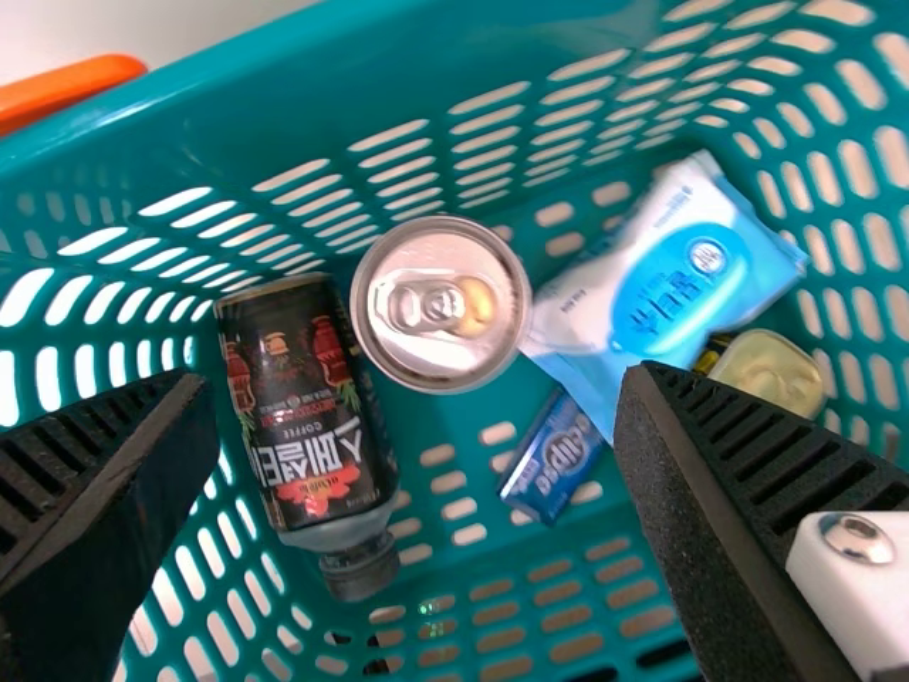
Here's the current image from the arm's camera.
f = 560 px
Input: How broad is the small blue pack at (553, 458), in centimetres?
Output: 3.7 cm or so.
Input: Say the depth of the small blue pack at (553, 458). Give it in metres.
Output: Roughly 0.309 m.
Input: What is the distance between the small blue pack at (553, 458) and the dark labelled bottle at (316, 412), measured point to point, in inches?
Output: They're about 5.3 in apart.
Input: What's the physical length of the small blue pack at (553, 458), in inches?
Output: It measures roughly 2.5 in.
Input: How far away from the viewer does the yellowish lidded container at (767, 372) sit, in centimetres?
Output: 28.1 cm, roughly.
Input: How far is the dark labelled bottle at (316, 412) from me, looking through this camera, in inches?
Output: Its depth is about 10.2 in.
